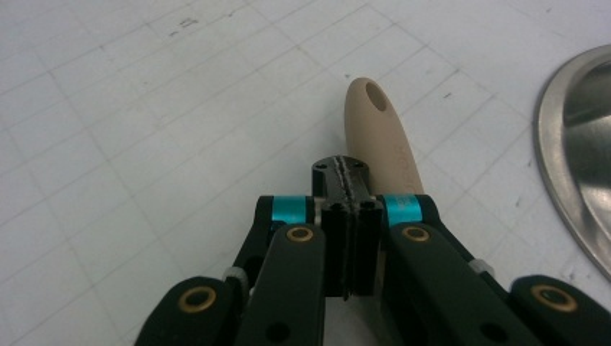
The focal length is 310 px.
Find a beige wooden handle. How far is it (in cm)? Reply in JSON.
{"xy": [376, 140], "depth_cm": 9.5}
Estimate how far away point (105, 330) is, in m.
0.094
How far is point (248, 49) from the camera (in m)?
0.146
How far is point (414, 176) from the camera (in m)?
0.091
